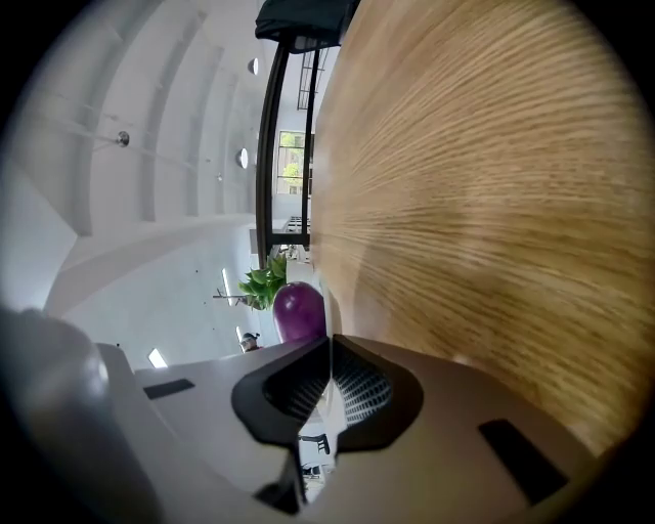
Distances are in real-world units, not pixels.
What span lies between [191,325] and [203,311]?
60.9cm

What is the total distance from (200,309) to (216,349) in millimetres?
1543

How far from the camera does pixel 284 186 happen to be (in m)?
5.98

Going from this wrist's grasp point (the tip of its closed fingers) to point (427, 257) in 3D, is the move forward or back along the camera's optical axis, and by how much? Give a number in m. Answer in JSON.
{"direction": "back", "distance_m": 0.032}

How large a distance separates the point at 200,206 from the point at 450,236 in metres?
4.84

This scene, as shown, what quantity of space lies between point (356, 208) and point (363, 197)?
0.067 feet

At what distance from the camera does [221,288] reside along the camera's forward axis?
14.925 ft

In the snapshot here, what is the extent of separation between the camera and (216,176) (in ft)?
12.13

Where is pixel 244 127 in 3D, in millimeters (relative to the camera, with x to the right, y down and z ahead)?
(-3392, -5249, 4504)

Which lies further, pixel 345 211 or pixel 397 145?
pixel 345 211

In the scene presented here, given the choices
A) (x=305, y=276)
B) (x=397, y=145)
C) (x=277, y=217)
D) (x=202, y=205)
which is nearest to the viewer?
(x=397, y=145)

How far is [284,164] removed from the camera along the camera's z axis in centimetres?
574.6

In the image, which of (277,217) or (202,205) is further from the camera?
(277,217)

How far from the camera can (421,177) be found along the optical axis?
75 mm

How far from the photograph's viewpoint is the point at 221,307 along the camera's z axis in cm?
446.5

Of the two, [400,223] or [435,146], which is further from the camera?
[400,223]

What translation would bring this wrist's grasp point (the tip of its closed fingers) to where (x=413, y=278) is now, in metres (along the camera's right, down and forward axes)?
(0.056, -0.042, -0.022)

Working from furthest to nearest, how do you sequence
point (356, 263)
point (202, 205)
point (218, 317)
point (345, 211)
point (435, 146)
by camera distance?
point (218, 317)
point (202, 205)
point (345, 211)
point (356, 263)
point (435, 146)

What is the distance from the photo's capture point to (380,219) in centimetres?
12.2

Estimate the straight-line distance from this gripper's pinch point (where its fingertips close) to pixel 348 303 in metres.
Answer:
0.10

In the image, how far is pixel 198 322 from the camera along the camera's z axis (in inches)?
122.81

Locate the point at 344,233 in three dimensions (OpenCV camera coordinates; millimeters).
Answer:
(20, -37, 215)

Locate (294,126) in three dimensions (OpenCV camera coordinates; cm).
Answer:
(-146.4, -547.0, 506.3)

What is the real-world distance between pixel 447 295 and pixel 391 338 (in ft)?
0.20

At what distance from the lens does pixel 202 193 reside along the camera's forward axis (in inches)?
125.34

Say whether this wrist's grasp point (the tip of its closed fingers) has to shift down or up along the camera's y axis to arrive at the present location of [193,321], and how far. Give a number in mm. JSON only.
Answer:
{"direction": "down", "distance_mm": 1472}

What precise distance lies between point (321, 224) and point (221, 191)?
5504 mm
